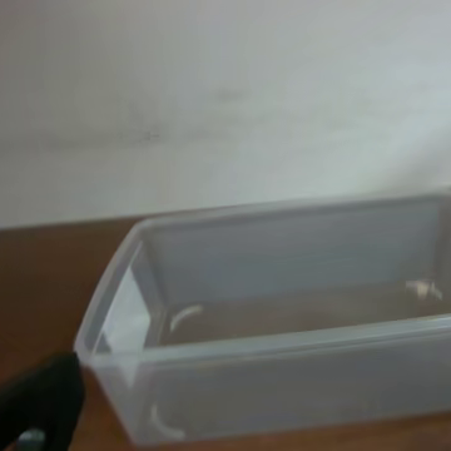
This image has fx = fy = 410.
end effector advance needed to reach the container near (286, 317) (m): 0.25
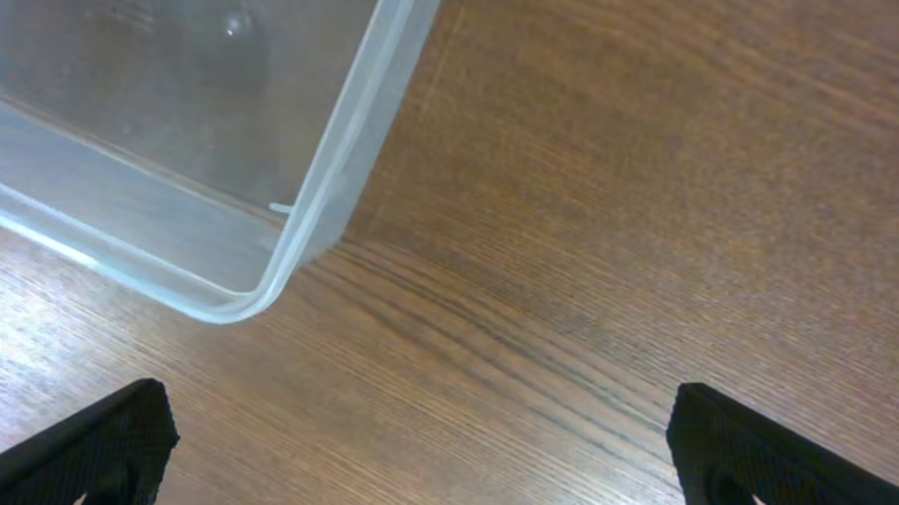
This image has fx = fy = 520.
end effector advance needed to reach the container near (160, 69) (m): 0.19
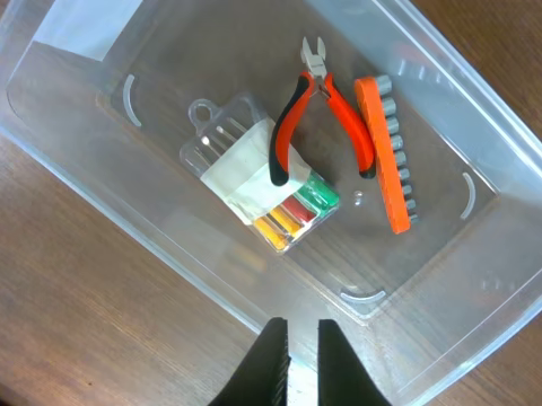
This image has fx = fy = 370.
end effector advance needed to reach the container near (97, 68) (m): 0.22
